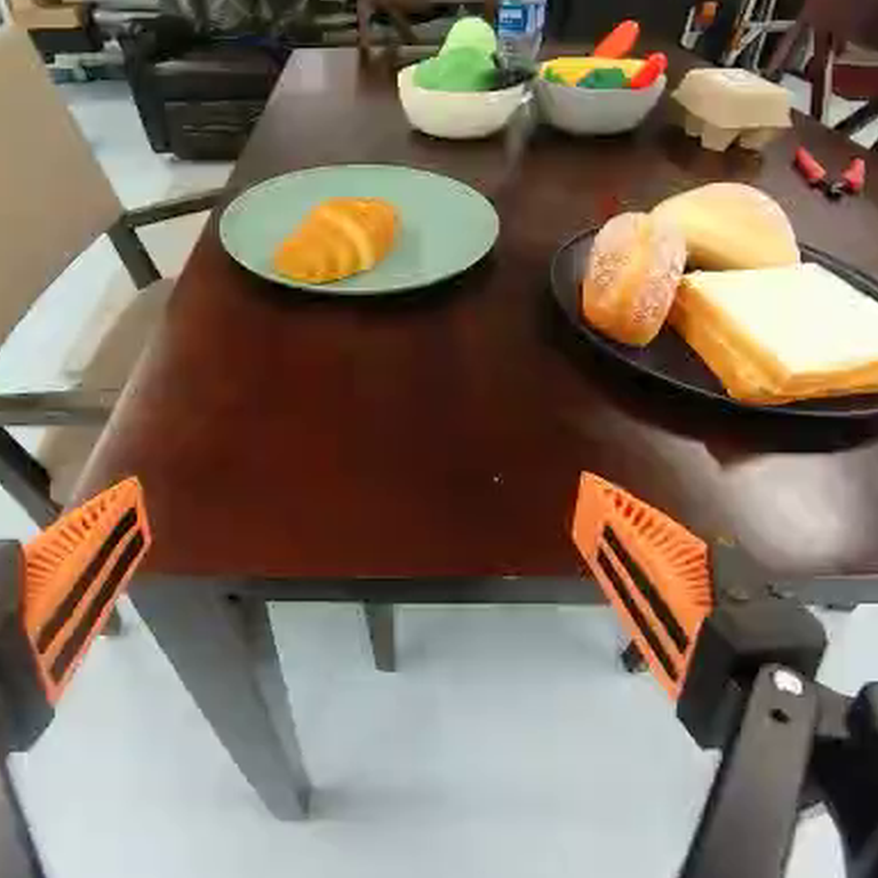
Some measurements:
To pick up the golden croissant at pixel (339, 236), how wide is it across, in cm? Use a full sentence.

The span of the golden croissant at pixel (339, 236) from edge to edge is 7.3 cm.

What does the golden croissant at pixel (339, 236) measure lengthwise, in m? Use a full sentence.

At its longest, the golden croissant at pixel (339, 236) measures roughly 0.103 m.

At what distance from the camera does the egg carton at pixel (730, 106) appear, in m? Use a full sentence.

Looking through the camera, the egg carton at pixel (730, 106) is about 0.646 m away.

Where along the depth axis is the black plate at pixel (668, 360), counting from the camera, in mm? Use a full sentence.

The black plate at pixel (668, 360) is at a depth of 375 mm.

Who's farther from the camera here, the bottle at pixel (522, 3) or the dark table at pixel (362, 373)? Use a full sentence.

Between the bottle at pixel (522, 3) and the dark table at pixel (362, 373), the one lying at greater depth is the bottle.

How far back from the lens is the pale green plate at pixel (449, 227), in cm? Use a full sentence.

The camera is separated from the pale green plate at pixel (449, 227) by 51.2 cm.

